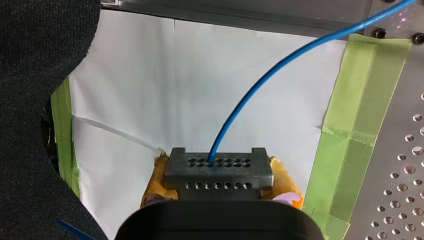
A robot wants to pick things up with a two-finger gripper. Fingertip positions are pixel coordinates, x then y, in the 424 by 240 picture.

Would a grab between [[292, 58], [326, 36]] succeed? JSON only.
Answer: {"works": false, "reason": "too_narrow"}

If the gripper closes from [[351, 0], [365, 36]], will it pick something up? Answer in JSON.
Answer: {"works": false, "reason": "misses"}

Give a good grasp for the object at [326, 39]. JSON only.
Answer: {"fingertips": [[299, 31], [317, 64]]}

